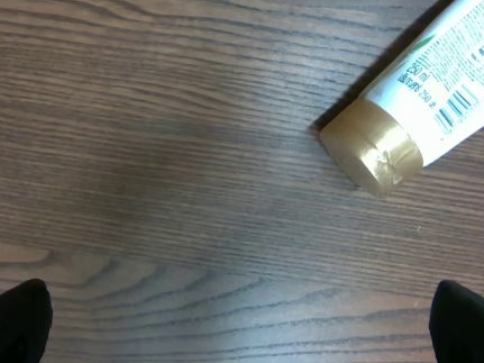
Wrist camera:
[request] If the hand keeps moving straight where it points, how far until the fingertips are level with the barcode? Use cm. Digits only.
[reply] 9.4
[request] What's the spacing between the jaw tips and the cap? Use cm. Digits only.
[reply] 11.1
[request] In the wrist-mounted camera's frame, is an up or a down shift needed to point at the barcode?
[reply] up
